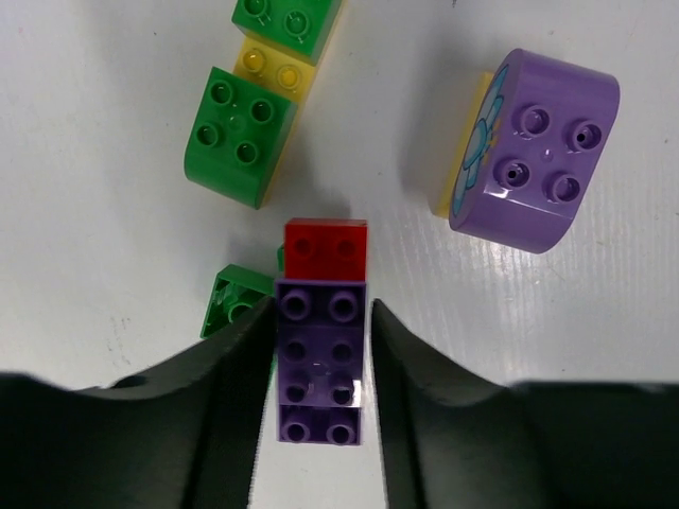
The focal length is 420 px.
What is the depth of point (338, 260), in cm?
15.5
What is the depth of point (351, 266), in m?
0.155
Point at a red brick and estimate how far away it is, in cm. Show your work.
Pixel: (327, 248)
Opposite edges: (283, 248), (366, 251)
Size in pixels = √((366 - 283)² + (251 - 248)²) = 83 px
Real size ≈ 3.1 cm
Depth = focal length · real size / size in pixels = 420 · 3.1 / 83 = 15.7 cm
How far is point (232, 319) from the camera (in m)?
0.185
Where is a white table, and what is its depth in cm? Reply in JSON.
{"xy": [96, 212], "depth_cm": 19.7}
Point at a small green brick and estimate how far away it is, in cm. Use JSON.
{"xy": [236, 300], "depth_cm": 18.4}
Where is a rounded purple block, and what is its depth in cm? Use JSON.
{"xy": [541, 143], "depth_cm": 12.5}
